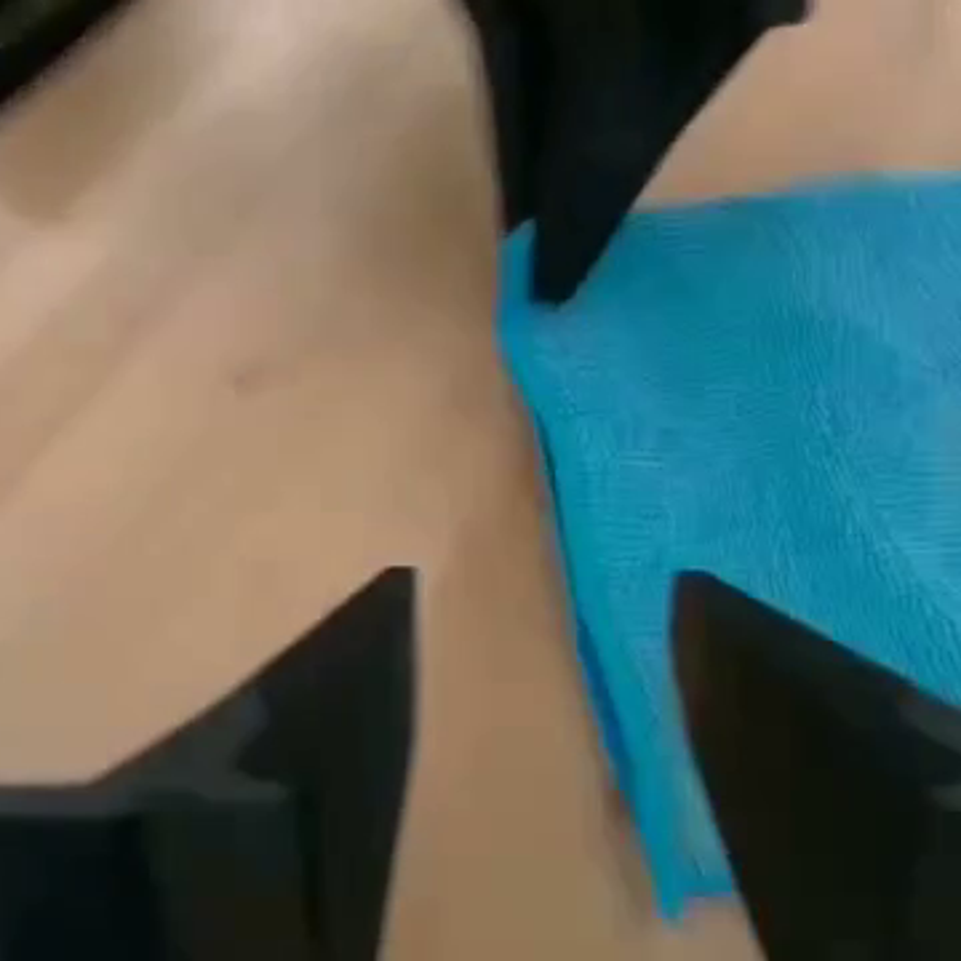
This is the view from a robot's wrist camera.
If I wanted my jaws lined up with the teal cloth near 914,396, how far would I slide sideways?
0.095m right, approximately.
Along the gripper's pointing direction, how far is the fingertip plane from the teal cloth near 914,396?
About 0.095m along the axis.
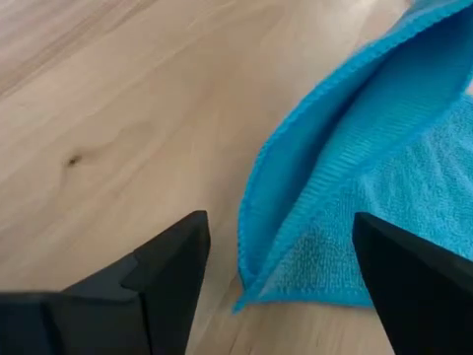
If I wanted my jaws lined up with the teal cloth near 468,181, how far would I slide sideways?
0.118m right, approximately.
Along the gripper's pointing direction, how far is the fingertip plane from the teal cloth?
About 0.075m along the axis.
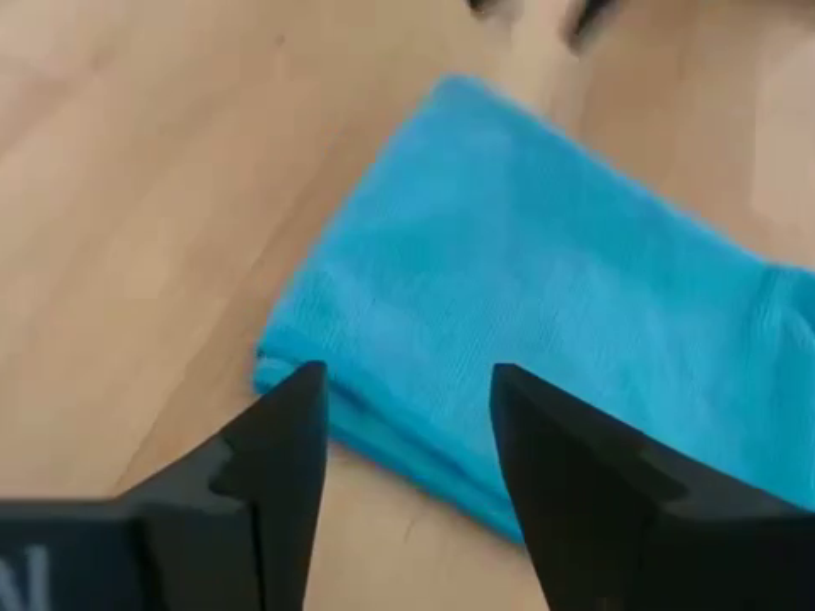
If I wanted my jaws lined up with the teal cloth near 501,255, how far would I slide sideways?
0.044m right, approximately.
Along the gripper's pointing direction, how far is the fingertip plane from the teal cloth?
About 0.097m along the axis.
